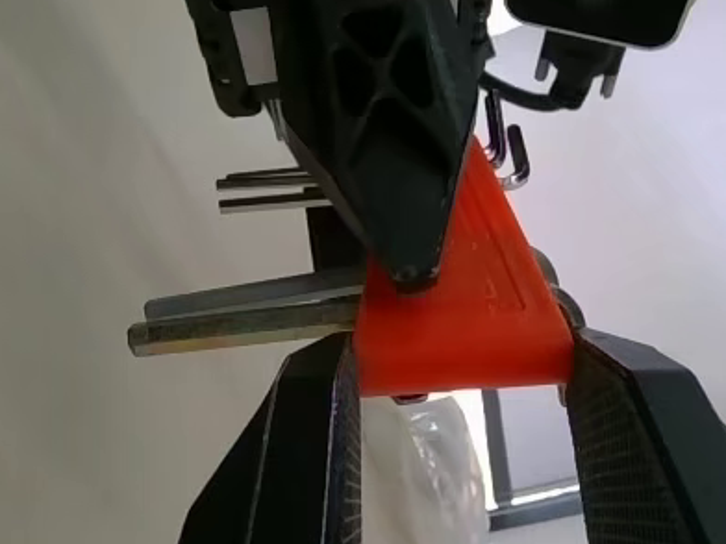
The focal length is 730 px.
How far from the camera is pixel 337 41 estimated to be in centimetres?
9.7

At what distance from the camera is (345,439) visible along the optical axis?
0.248 feet

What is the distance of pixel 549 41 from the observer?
0.624 feet

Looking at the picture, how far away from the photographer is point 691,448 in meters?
0.07

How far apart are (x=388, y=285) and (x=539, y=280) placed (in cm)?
2.1

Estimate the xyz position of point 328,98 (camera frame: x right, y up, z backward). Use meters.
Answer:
(-0.004, 0.023, -0.098)

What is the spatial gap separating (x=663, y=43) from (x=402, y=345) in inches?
4.67

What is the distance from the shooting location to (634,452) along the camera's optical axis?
70 millimetres

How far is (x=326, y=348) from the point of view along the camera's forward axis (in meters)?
0.09

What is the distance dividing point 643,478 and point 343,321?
2.10 inches

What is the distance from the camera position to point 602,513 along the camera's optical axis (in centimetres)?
8.1

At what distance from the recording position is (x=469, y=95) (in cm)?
10.5

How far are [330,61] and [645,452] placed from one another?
62 millimetres

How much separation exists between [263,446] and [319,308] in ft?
0.14

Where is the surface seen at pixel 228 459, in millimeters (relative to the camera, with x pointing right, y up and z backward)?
(-13, -18, -70)

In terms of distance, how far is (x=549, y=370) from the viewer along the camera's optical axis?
3.71 inches

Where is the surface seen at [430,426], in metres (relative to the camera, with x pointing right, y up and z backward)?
(0.060, -0.138, -0.642)
